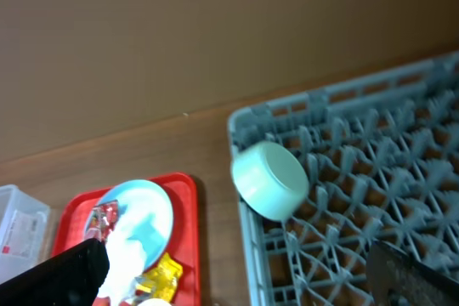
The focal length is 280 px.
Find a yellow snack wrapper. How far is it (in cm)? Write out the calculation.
Location: (158, 283)
Edges: (150, 270), (177, 287)
Span in pixels = √((177 - 150)² + (287 - 270)²) = 32 px
Physical span ≈ 5.3 cm
Depth = focal length · physical span / span in pixels = 280 · 5.3 / 32 = 46.4 cm
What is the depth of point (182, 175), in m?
0.53
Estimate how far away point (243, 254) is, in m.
0.45
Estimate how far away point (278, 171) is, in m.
0.37
